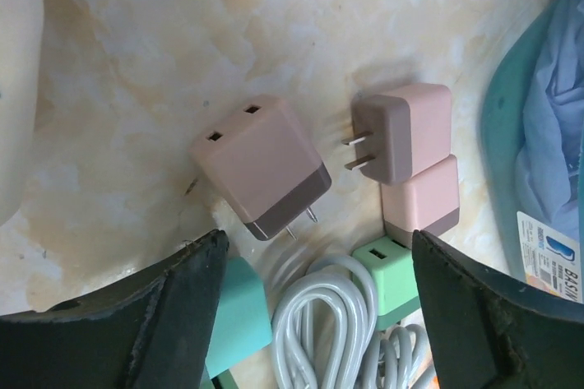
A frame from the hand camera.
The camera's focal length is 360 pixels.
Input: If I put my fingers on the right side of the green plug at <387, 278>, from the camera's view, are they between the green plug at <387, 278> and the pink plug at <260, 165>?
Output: No
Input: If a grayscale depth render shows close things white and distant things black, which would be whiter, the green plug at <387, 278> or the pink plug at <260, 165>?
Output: The pink plug
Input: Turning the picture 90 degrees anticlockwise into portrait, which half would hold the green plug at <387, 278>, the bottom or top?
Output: Top
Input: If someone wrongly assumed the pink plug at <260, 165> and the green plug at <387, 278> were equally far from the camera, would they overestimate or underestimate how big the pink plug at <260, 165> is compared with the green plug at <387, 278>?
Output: Overestimate
